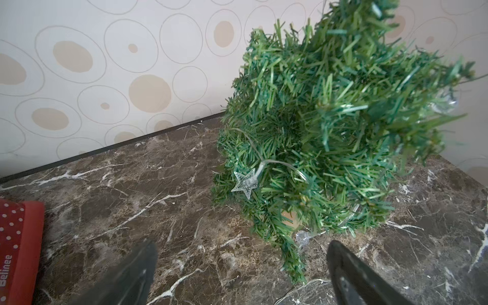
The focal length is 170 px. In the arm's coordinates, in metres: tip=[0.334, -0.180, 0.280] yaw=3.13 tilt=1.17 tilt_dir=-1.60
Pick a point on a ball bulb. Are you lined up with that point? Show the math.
Ball bulb: at (302, 236)
Going straight down, the gripper lands at: (236, 288)
Error right in the image ≈ 0.137 m
Error up in the image ≈ 0.082 m
Image right, in the arm's axes = (cos(yaw), sin(yaw)) = (cos(3.13), sin(3.13)) = (-1.000, 0.012)
Image up, in the arm's axes = (-sin(yaw), cos(yaw)) = (-0.012, -1.000)
Move = error right × image right + error up × image up = 0.137 × (-1.000, 0.012) + 0.082 × (-0.012, -1.000) = (-0.138, -0.080) m
Goal = tip + move = (0.334, -0.180) + (-0.138, -0.080) = (0.196, -0.260) m
Length of the move = √((-0.138)² + (-0.080)²) = 0.160 m
Lined up (within 0.02 m)? 0.160 ≥ 0.02, so no
